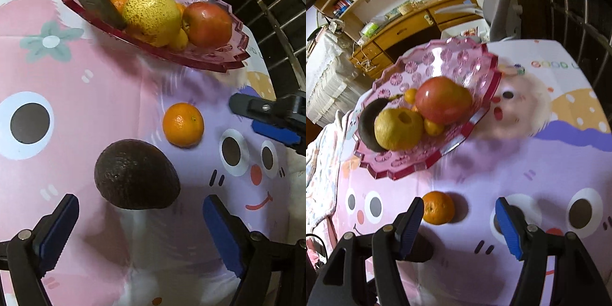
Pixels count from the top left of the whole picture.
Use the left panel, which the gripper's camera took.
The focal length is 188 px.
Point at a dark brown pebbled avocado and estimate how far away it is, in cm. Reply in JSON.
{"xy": [136, 174], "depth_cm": 12.8}
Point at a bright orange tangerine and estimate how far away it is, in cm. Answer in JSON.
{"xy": [183, 124], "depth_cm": 17.9}
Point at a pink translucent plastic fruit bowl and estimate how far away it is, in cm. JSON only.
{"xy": [200, 61], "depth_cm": 15.5}
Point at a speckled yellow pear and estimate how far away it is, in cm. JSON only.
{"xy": [152, 14], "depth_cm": 14.2}
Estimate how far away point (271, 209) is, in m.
0.254
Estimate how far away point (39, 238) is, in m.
0.070
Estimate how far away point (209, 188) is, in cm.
21.2
